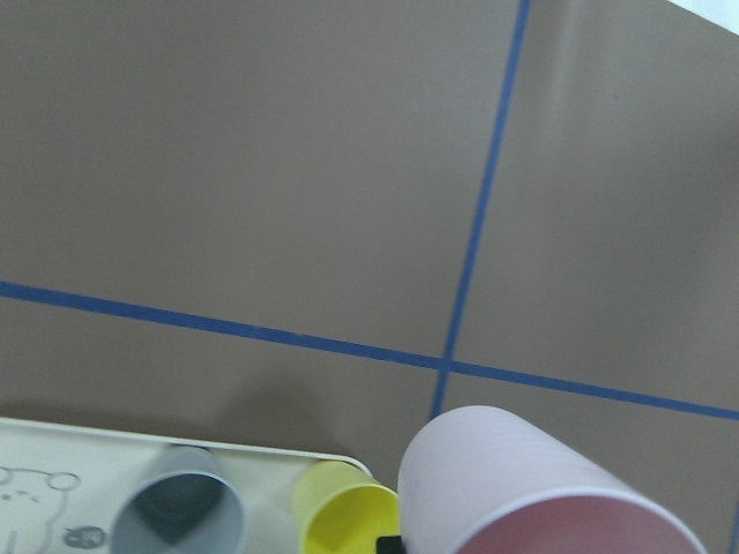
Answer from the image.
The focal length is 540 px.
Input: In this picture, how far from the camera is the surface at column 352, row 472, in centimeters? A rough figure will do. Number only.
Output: 39
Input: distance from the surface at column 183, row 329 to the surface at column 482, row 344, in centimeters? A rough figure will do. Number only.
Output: 25
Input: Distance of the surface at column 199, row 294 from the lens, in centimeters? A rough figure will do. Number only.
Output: 40
